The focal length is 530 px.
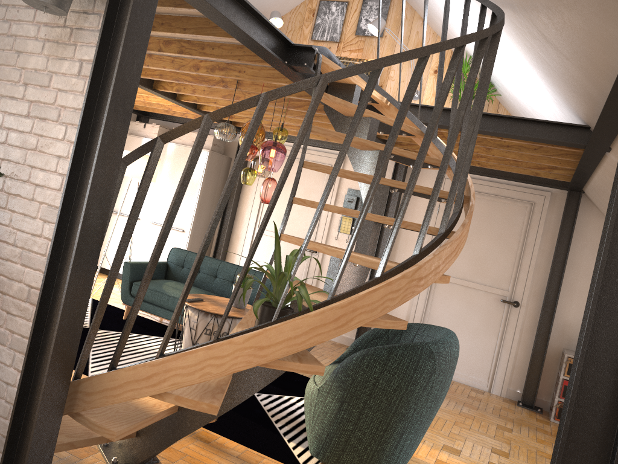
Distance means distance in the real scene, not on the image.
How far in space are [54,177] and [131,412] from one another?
43.6 inches

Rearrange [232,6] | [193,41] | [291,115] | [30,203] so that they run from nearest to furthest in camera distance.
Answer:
1. [30,203]
2. [232,6]
3. [193,41]
4. [291,115]

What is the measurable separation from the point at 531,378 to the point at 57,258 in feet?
16.9

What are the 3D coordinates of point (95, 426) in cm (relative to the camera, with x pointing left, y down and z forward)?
(91, 92, 226)

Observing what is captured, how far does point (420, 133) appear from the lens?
3.84 m

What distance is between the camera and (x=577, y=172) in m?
4.62

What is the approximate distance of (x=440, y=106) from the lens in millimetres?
2461

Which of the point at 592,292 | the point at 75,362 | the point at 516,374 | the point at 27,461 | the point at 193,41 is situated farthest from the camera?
the point at 516,374

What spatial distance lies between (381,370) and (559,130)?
6.97ft

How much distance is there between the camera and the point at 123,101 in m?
2.16

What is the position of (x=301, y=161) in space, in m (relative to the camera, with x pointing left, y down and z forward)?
(0.05, -0.29, 3.24)

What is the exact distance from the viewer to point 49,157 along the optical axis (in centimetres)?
233

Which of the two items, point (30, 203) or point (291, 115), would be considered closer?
point (30, 203)

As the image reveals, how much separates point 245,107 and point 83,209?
29.9 inches

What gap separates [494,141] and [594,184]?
3.88 feet

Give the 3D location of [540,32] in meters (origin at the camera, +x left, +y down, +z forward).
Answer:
(-1.35, -1.03, 3.11)

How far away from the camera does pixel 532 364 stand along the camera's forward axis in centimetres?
572

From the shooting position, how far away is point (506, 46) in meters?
4.05

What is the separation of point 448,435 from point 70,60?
151 inches

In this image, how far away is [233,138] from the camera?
4.51 m

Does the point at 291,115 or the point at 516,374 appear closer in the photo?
the point at 291,115

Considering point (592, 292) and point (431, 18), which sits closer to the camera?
point (592, 292)

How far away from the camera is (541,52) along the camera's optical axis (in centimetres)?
338
